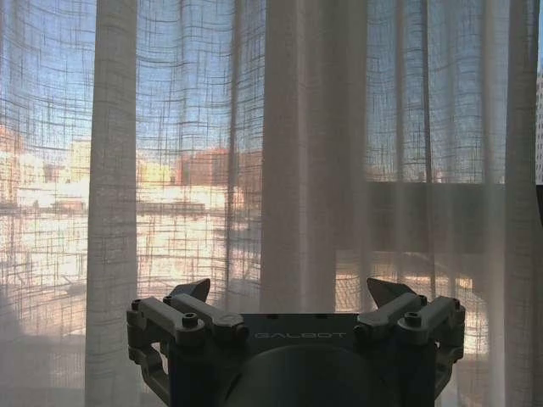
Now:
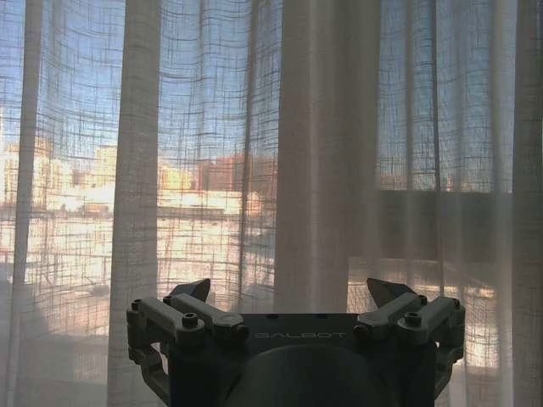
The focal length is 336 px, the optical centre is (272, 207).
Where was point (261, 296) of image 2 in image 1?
[249, 292]
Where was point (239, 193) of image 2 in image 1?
[224, 185]
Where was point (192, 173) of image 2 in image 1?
[173, 164]
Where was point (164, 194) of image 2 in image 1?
[143, 187]
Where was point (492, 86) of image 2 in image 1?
[483, 74]
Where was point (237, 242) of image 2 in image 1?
[222, 236]
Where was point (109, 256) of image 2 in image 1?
[84, 254]
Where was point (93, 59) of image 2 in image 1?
[62, 41]
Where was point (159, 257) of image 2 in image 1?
[139, 254]
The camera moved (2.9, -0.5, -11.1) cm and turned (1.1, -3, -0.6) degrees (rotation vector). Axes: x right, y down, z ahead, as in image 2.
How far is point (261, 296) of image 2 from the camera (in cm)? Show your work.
Match in image 1: (249, 292)
Lens distortion: small
With the camera's turn undone = (249, 292) rotated by (-1.1, 3, 0.6) degrees = (266, 299)
Parallax in x = 266 - 261 = 5 px, too small to triangulate
Depth ≈ 225.2 cm
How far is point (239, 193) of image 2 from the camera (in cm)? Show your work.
Match in image 1: (224, 185)
Lens distortion: small
With the camera's turn undone = (224, 185) rotated by (-1.1, 3, 0.6) degrees = (242, 191)
Parallax in x = 242 - 239 = 3 px, too small to triangulate
Depth ≈ 234.9 cm
